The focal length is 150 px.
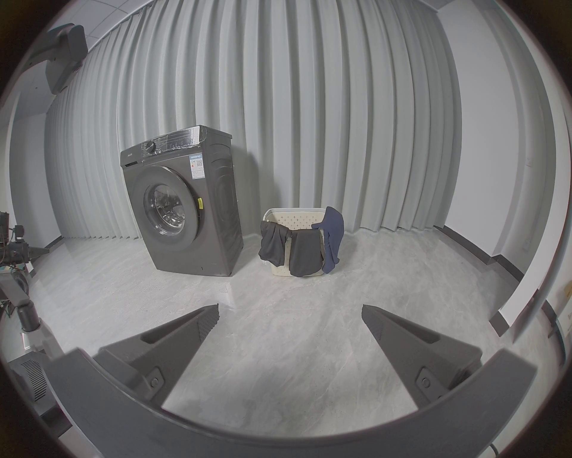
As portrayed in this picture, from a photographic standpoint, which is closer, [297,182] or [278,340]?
[278,340]

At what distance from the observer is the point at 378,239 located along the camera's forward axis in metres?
1.296

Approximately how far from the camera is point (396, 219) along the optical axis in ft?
4.346

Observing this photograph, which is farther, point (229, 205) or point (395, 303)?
point (229, 205)

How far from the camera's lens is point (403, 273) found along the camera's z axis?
2.858 feet

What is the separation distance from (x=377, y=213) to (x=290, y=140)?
0.987 meters

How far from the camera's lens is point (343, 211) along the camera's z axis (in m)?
1.355

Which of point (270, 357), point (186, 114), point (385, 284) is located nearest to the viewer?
point (270, 357)

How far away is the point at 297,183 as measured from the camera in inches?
47.98

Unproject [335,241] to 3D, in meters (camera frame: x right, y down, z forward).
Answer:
(0.247, 0.060, 0.760)

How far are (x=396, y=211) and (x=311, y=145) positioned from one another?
101.7 centimetres

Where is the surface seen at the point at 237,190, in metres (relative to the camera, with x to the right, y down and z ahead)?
(-0.383, -0.306, 1.180)

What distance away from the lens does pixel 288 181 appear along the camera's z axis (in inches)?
45.98

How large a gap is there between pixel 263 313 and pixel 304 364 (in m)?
0.302

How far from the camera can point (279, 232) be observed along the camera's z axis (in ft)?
2.453

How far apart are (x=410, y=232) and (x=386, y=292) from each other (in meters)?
1.040

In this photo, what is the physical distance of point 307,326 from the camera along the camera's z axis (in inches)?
24.62

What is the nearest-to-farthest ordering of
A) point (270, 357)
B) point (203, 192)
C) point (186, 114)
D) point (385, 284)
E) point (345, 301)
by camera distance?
point (270, 357) → point (203, 192) → point (345, 301) → point (385, 284) → point (186, 114)

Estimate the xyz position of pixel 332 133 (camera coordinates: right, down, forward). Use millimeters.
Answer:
(348, -731, 1045)

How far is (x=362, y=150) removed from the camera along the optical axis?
1.067 meters

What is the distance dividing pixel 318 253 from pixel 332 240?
3.89 inches

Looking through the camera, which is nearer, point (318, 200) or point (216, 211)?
point (216, 211)

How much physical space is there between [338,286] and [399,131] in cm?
136.4
